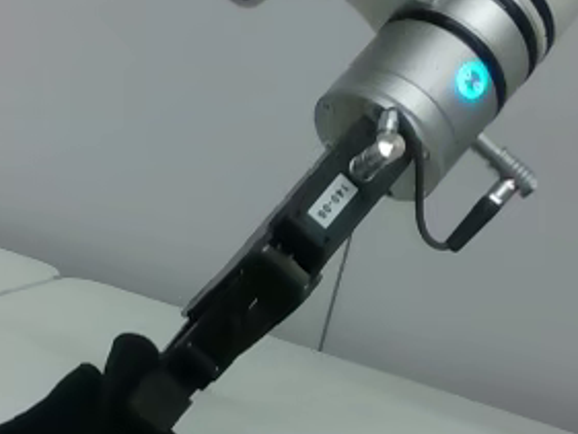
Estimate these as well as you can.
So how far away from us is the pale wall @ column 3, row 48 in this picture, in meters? About 0.922 meters.
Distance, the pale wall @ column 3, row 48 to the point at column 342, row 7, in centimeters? About 25.4 centimeters.
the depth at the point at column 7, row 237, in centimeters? About 94.3 centimeters.
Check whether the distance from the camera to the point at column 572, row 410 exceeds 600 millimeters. Yep.
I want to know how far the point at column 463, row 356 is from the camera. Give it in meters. About 0.855 meters.
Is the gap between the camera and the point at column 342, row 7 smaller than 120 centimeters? Yep.
